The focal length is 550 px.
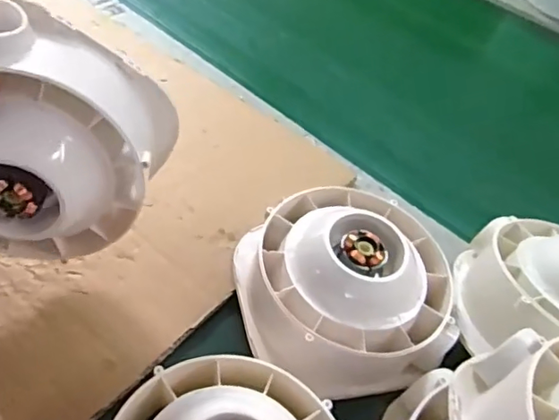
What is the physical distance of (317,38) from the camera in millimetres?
661

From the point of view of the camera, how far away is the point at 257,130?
0.514 metres

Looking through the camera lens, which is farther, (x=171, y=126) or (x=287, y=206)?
(x=287, y=206)

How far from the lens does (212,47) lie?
0.614 meters

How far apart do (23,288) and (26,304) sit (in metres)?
0.013

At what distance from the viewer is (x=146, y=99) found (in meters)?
0.308

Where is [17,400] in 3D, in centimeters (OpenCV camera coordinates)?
(-15.7, 11.4, 31.9)

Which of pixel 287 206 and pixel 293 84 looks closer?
pixel 287 206

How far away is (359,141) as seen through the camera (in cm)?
57.2

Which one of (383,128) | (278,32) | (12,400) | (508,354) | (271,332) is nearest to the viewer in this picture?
(508,354)

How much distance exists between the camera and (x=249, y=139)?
504 mm

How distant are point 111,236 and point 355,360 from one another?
0.175 meters

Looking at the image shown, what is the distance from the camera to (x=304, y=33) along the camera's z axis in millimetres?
660

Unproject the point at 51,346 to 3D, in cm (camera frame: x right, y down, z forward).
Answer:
(-14.7, 8.8, 34.4)

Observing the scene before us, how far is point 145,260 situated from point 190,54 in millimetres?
271

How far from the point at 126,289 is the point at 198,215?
0.285 feet

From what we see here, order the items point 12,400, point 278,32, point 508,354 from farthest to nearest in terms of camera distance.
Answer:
point 278,32 > point 12,400 > point 508,354

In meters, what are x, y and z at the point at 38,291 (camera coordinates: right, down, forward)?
(-0.167, 0.056, 0.368)

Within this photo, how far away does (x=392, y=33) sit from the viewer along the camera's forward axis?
693mm

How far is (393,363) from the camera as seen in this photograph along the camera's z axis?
0.369m

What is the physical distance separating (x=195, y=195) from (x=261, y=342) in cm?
14.0

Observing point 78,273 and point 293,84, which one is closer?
point 78,273

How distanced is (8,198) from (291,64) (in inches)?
16.28
